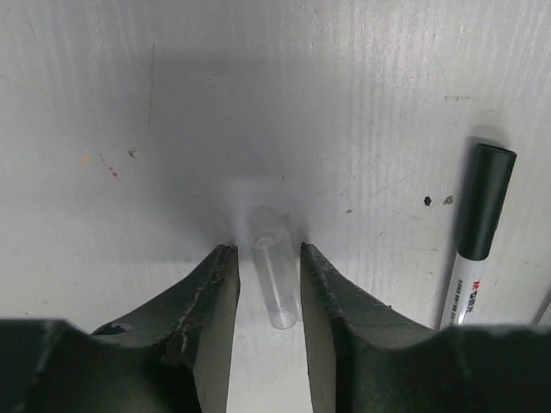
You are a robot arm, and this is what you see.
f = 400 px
The depth at the surface at (x=485, y=133) is 13 centimeters.
Measured from the camera, the surface at (x=199, y=315) is 8 centimeters away.
The surface at (x=67, y=21) has a depth from the camera of 11 centimeters.
Between the surface at (x=155, y=106) and the surface at (x=162, y=317), the lens is nearest to the surface at (x=162, y=317).
By my estimate, the surface at (x=6, y=169) is 13 centimeters from the camera.
The estimated depth of the surface at (x=203, y=51) from the camera is 12 centimeters.
Between the surface at (x=6, y=169) and the surface at (x=67, y=21), the distance is 6 centimeters.
As the crow flies, the surface at (x=155, y=106) to the surface at (x=485, y=133) is 11 centimeters.
